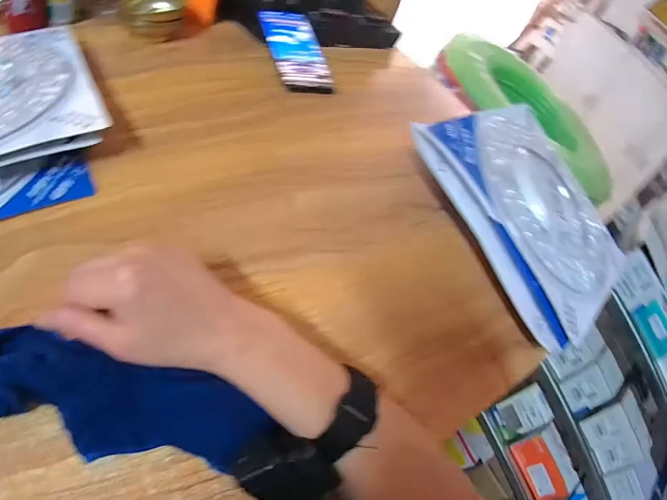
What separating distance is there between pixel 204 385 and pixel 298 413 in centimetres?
6.6

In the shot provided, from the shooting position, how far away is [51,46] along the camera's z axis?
403mm

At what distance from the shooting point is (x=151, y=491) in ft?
0.747

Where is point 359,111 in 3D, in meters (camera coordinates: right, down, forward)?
(0.042, -0.190, 0.586)

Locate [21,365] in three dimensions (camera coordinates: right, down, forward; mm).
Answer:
(-191, 67, 214)

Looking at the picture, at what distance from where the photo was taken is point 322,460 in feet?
0.735

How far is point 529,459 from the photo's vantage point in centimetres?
83.9

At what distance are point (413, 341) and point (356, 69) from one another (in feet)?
1.804

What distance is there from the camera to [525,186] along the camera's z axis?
1.575 ft

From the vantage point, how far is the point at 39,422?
21.8 centimetres

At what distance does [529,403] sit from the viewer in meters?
0.828

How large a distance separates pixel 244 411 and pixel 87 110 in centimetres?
30.2

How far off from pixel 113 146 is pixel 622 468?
981 mm

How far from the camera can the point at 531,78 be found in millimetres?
1068

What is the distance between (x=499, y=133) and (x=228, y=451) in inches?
18.92

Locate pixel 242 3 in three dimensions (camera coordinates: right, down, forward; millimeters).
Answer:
(-122, -415, 636)

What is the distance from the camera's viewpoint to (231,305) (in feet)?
0.786

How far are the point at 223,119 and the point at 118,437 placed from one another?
0.355 metres
